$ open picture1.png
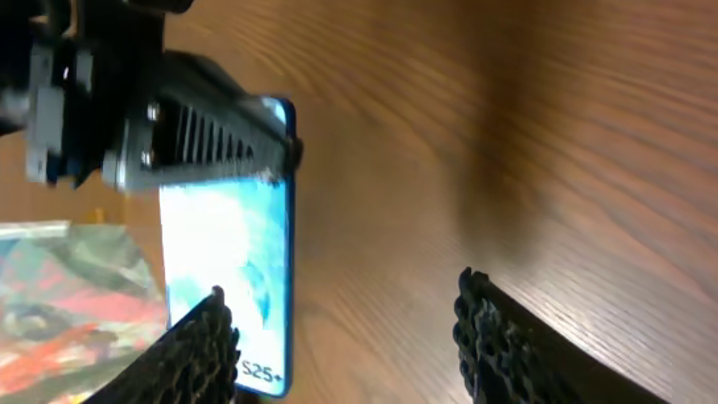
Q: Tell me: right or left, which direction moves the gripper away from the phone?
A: right
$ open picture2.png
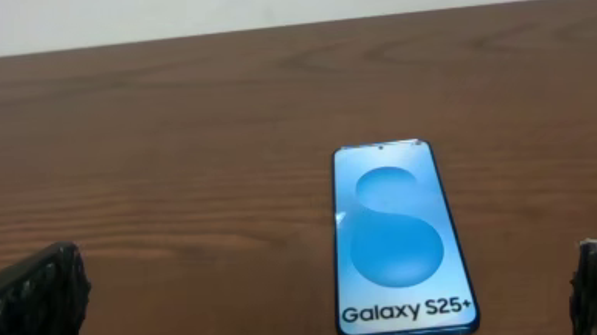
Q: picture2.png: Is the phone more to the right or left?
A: right
